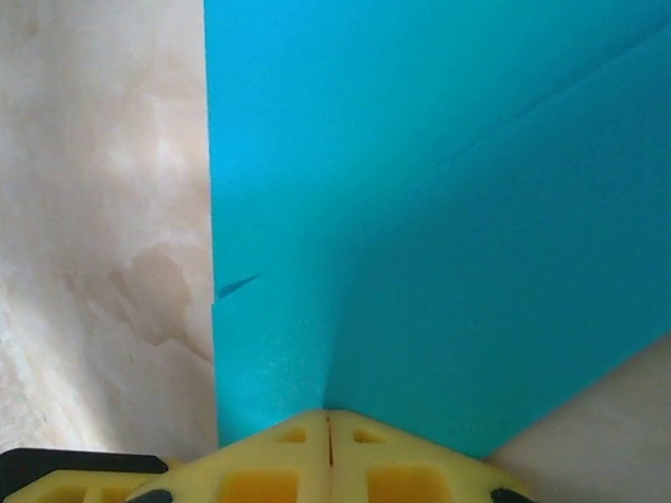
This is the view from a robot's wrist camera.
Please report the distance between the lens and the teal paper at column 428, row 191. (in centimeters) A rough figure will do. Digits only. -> 7
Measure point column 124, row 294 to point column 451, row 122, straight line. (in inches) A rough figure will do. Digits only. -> 4
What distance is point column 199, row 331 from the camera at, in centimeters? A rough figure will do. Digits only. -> 12
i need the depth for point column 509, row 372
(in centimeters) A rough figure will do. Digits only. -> 7
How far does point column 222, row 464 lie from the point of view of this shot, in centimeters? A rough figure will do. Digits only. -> 7
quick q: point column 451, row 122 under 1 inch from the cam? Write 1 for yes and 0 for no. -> 0
